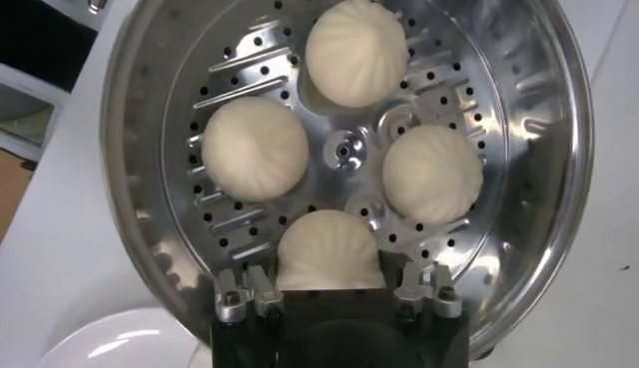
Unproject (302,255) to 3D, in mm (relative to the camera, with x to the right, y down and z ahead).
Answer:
(-14, 46, 234)

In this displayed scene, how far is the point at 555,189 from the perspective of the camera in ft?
0.71

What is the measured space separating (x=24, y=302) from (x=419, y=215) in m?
0.45

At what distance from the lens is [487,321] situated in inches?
8.61

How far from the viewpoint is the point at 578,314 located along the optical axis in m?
0.45

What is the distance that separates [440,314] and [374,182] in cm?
12.8

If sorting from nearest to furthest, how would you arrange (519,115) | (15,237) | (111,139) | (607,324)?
1. (111,139)
2. (519,115)
3. (15,237)
4. (607,324)

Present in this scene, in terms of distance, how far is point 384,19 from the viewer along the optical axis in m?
0.22

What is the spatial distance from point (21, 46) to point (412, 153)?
0.91m

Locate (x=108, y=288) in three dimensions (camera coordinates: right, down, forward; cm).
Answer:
(-25.3, 11.6, 38.6)

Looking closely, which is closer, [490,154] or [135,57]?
[135,57]

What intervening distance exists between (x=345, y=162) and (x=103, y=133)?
162 mm

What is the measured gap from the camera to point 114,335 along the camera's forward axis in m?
0.37

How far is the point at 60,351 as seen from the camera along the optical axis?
14.09 inches

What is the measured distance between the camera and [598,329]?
0.45 m

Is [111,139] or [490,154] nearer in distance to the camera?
[111,139]

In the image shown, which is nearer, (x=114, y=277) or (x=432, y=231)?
(x=432, y=231)

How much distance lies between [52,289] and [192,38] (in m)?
0.35

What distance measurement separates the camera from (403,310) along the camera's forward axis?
0.15m

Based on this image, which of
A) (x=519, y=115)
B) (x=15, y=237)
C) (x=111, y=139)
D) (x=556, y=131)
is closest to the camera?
(x=111, y=139)

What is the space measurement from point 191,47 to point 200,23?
0.02m

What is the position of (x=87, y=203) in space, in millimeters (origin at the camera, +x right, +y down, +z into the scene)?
(-276, 16, 383)

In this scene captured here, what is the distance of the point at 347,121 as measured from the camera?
26.1cm
